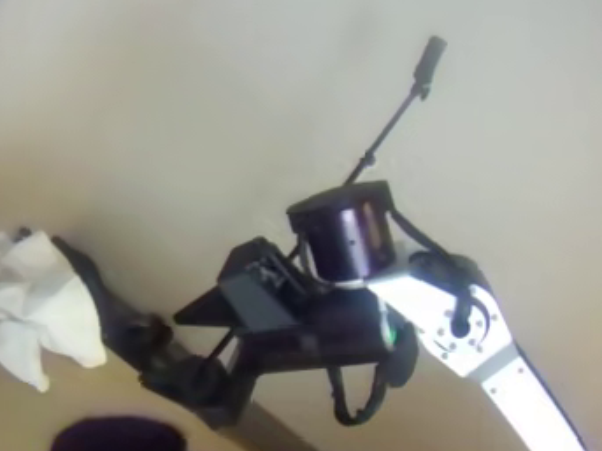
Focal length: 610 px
> Give the depth of pixel column 50, row 72 relative to the camera. I need it in centimeters. Reply in plain English.
107.6 centimeters.
> Is the distance from the camera to pixel column 25, row 292 greater than the distance to pixel column 229, row 48?
No.
> If you measured straight from pixel column 374, row 311 to pixel column 229, row 48 with a ruler, what would you get (centimeters)? Reply in plain English.
80.7 centimeters
> which of pixel column 93, row 99 and pixel column 374, row 311 does the camera see from farther away
Reply in plain English.
Probably pixel column 93, row 99.
> Pixel column 25, row 311 is how far from the camera (centimeters)? Reply in plain English.
Approximately 62.9 centimeters.
> Estimate the camera's range to pixel column 90, row 116. I need it in centimeters. Reply in plain English.
112.1 centimeters or so.
> Estimate, in the real 3D scene, the distance from pixel column 25, row 311 to pixel column 90, row 116. I need it in centimeters. Reply in plain English.
I get 59.2 centimeters.
